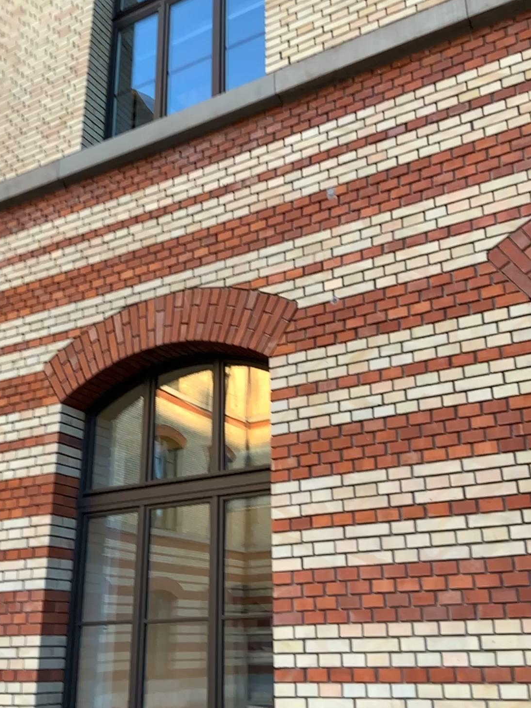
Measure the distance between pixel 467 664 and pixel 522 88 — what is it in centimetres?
314

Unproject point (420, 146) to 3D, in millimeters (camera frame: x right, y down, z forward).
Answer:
(934, -1254, 4679)

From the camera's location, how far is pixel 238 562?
4690mm

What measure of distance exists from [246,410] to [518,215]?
6.56ft

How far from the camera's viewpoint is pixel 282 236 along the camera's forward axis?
4944 millimetres

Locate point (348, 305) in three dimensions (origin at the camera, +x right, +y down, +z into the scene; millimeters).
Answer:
(484, -285, 4538)

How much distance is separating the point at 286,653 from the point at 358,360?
1641 mm

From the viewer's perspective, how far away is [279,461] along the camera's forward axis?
443 cm

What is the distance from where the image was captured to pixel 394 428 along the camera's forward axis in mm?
4134

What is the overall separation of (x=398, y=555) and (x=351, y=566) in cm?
26

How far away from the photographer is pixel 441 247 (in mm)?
4367

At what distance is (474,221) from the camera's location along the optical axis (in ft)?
14.1

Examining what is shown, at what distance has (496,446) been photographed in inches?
151

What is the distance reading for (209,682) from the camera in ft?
14.9

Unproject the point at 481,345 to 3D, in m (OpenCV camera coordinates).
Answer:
(1.15, -0.05, 4.07)

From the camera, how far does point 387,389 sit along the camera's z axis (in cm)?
424
